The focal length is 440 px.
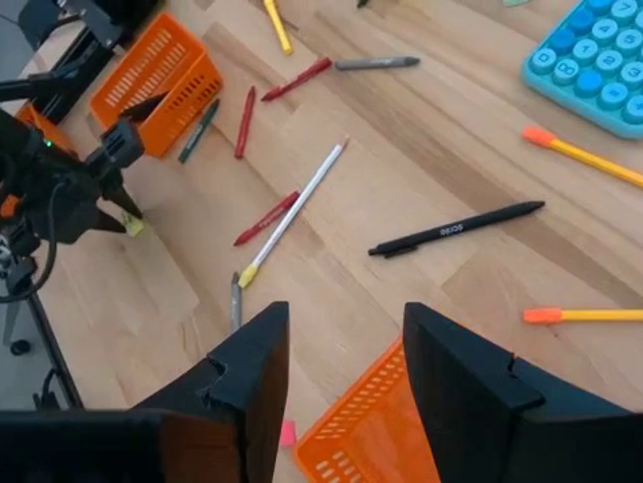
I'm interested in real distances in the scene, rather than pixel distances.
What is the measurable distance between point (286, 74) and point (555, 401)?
48.1cm

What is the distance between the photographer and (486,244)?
1.165 feet

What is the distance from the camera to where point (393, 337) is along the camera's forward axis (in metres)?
0.37

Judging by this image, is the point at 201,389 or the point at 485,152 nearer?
the point at 201,389

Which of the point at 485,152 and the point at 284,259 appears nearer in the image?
the point at 485,152

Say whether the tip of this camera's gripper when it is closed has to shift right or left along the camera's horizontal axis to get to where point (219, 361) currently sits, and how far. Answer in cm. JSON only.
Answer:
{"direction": "left", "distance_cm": 2.4}

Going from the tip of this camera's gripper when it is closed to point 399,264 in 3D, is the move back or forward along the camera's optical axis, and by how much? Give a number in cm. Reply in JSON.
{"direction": "forward", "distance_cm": 27.0}

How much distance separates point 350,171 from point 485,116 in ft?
0.42

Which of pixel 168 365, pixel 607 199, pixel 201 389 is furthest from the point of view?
pixel 168 365

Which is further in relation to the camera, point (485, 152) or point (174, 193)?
point (174, 193)

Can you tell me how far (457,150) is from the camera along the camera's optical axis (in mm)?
385

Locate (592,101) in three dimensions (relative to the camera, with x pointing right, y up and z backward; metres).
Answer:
(0.204, 0.106, -0.331)

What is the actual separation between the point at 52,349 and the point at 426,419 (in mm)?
579

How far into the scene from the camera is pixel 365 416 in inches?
13.98

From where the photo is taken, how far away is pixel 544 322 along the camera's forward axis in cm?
32.1

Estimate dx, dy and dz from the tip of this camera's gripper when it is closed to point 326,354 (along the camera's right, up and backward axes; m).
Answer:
(-0.003, -0.081, -0.277)

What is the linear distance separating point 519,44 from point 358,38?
0.523ft

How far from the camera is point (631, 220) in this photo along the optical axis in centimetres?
31.8

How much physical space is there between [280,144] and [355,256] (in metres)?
0.16

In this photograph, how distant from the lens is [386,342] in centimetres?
36.7

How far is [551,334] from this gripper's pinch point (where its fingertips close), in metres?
0.27

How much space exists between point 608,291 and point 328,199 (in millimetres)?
240

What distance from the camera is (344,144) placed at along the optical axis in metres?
0.43

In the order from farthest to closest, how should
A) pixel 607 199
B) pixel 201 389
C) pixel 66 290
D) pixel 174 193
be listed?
pixel 66 290 > pixel 174 193 > pixel 607 199 > pixel 201 389

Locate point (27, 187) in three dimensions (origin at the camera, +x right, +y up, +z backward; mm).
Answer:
(-277, 51, -397)

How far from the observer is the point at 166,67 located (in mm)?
553

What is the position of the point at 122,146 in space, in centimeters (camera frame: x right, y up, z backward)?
(-20.0, 9.5, -42.9)
